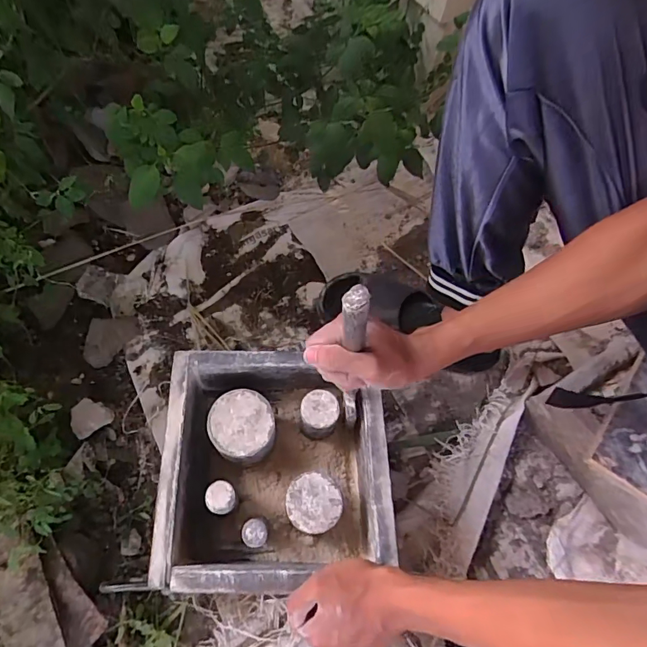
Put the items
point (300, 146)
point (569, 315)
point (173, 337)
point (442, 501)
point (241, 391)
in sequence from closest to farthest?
point (569, 315), point (241, 391), point (442, 501), point (173, 337), point (300, 146)

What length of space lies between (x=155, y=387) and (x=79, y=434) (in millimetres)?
114

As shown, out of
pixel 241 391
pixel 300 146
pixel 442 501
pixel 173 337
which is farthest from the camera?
pixel 300 146

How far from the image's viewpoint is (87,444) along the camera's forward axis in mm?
580

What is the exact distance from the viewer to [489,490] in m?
0.604

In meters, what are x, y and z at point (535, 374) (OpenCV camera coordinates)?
(0.307, 0.074, 0.695)

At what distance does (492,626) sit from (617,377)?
0.439 m

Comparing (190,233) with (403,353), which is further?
(190,233)

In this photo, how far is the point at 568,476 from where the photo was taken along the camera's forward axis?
0.643 metres

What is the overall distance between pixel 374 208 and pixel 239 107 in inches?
12.25

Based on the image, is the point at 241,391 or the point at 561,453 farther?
the point at 561,453

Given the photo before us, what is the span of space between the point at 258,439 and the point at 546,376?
44.8 centimetres

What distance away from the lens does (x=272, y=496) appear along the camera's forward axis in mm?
538

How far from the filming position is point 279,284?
0.717 metres

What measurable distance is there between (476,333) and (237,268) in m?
0.426

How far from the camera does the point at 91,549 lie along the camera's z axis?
536 mm

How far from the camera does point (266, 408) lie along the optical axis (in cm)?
50.9

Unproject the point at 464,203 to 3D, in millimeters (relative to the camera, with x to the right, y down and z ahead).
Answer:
(146, -127, 481)

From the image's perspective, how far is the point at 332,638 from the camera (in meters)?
0.407

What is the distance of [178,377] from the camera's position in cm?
50.5

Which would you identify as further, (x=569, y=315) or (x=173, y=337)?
(x=173, y=337)

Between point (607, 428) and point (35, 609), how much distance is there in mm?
647

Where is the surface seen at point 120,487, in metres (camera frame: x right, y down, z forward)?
(-0.272, 0.218, 0.575)
